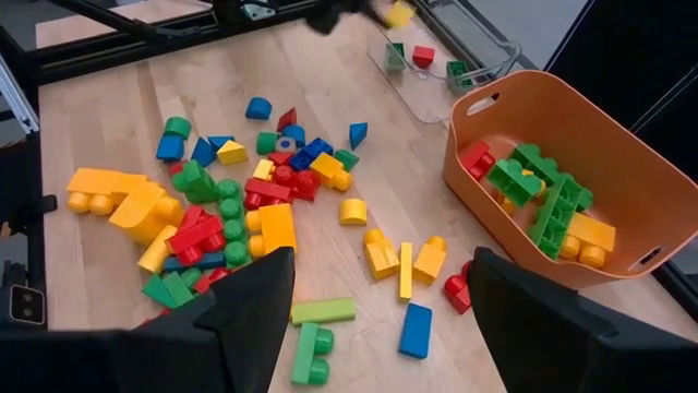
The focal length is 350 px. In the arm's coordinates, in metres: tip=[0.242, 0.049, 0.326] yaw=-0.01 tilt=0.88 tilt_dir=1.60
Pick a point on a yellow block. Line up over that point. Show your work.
Yellow block: at (432, 254)
Spot straight below the gripper: (374, 362)
Offset right in the picture ~ 0.076 m
Offset up in the picture ~ 0.122 m
Picture right, in the arm's axes = (cos(yaw), sin(yaw)) = (cos(-0.01), sin(-0.01)) = (1.000, -0.010)
Picture up, in the arm's axes = (-sin(yaw), cos(yaw)) = (0.010, 1.000)
Move = offset right * picture right + offset up * picture up = 0.076 * (1.000, -0.010) + 0.122 * (0.010, 1.000) = (0.077, 0.121) m
Goal = tip + move = (0.242, 0.049) + (0.077, 0.121) = (0.319, 0.170) m
Length of the move = sqrt(0.077**2 + 0.121**2) = 0.143 m
Lined up before moving (within 0.02 m)? 0.143 >= 0.02, so no
